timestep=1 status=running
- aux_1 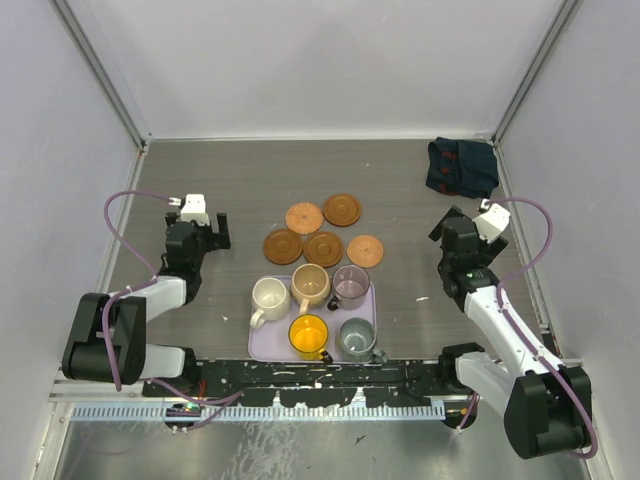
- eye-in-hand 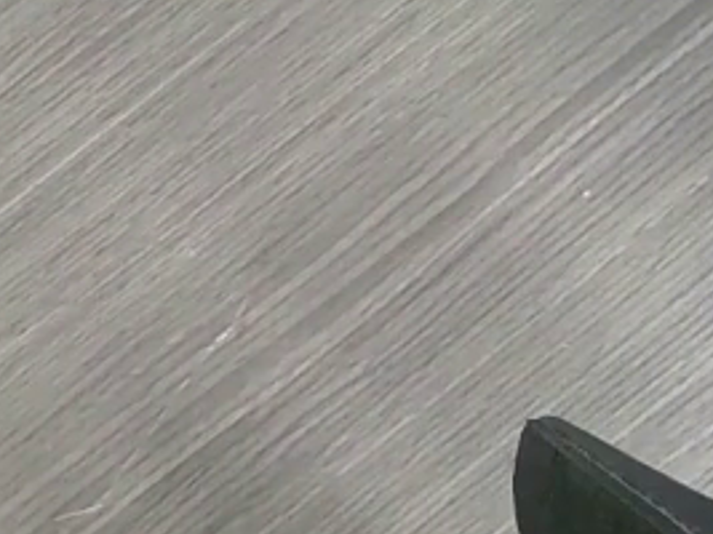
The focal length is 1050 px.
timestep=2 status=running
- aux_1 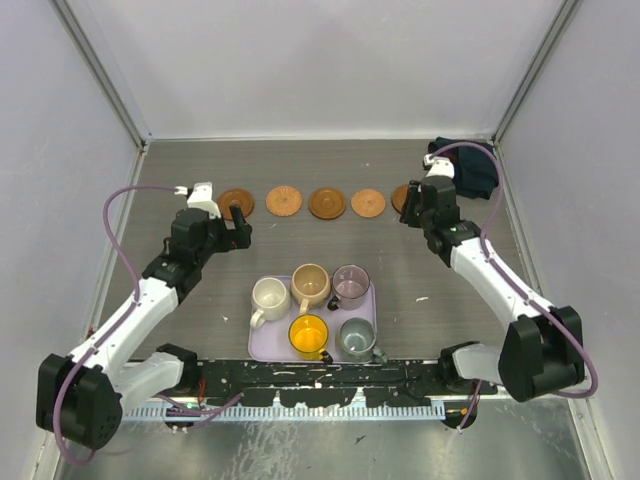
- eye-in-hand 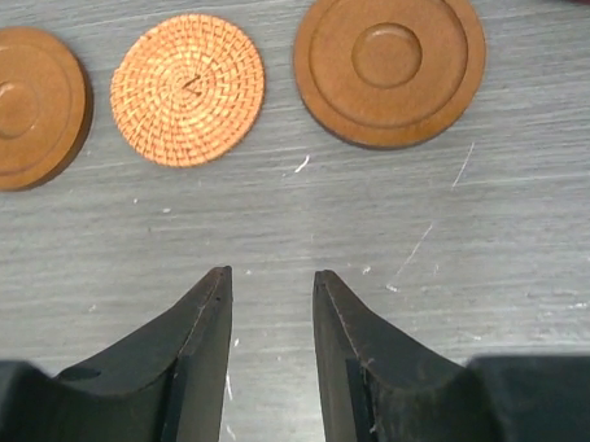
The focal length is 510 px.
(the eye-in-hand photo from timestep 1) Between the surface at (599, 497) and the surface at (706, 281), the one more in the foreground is the surface at (599, 497).
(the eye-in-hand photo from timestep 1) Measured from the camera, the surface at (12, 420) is 274mm away.
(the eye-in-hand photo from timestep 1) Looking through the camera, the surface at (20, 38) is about 311mm away.
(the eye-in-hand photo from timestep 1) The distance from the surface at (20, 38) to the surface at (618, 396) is 199mm.
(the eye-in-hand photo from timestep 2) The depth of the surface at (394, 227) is 294mm.
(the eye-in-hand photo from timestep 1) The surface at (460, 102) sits 299mm from the camera.
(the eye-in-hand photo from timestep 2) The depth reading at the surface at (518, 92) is 294mm.
